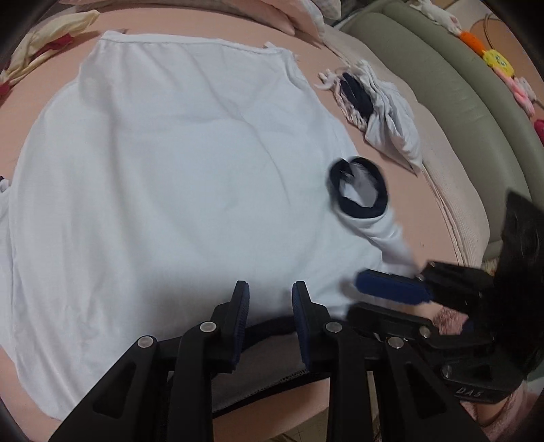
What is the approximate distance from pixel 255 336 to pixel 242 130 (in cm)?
17.5

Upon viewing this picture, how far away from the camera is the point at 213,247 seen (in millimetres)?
129

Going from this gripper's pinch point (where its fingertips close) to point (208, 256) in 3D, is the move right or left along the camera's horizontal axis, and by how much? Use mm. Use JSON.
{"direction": "left", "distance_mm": 39}

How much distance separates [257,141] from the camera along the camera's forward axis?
0.18 meters

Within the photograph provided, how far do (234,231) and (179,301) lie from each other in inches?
2.29

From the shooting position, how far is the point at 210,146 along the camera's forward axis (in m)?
0.16

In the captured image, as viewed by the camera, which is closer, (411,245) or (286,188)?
(286,188)

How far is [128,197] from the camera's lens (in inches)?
4.51

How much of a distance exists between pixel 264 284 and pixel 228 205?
0.195 feet

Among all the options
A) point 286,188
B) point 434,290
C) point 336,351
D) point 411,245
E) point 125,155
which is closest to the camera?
point 336,351

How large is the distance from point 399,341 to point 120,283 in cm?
14.2

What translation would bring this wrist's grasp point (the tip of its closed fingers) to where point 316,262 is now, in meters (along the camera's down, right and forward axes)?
(-0.009, 0.037, 0.032)

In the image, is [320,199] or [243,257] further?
[320,199]

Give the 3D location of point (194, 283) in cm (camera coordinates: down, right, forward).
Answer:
(3.1, -4.5, 11.5)

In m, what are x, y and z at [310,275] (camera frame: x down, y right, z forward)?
(0.034, 0.030, 0.156)

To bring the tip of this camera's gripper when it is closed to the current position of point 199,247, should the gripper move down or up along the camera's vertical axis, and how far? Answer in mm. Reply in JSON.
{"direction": "up", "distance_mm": 25}

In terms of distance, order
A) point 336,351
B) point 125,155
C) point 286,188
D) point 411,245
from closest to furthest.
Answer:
point 336,351, point 125,155, point 286,188, point 411,245

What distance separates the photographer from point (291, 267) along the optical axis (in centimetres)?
15.0

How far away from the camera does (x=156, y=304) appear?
101 mm

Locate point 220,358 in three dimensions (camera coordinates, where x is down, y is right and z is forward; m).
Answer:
(0.047, -0.018, 0.064)

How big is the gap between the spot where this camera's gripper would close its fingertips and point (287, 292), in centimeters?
1.9

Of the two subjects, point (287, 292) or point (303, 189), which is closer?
point (287, 292)

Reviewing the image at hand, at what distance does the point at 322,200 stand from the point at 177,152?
0.13m

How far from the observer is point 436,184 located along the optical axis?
16.04 inches

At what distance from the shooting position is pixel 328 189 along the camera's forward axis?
20.0cm

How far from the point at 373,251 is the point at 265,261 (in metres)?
0.12

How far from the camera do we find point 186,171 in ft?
0.46
